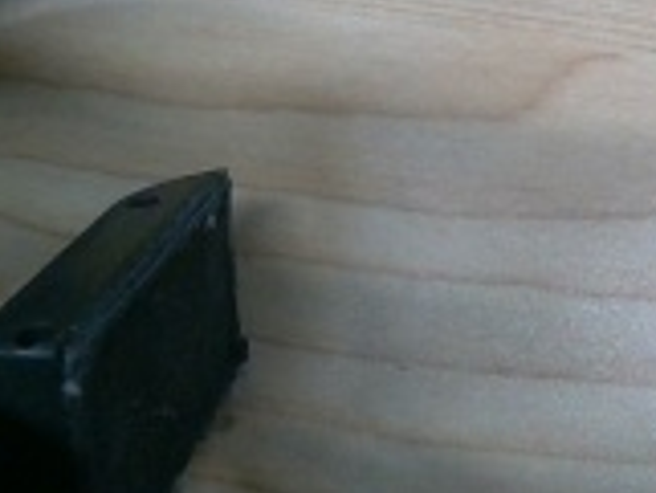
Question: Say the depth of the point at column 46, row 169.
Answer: about 12.4 cm

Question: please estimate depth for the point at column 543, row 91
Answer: about 11.9 cm

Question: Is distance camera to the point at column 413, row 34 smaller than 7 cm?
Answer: nope

